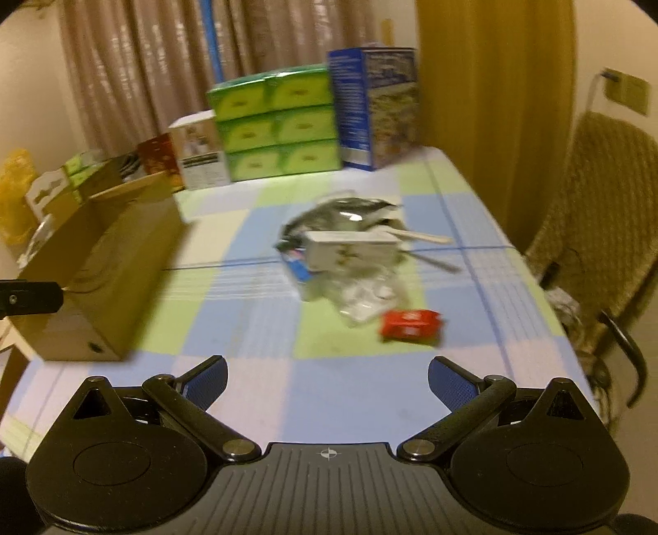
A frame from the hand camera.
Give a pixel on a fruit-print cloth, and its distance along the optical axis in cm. not found
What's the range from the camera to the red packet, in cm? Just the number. 30.2
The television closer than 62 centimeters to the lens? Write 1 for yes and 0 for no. no television in this image
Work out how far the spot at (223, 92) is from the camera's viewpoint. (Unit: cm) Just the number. 54.1
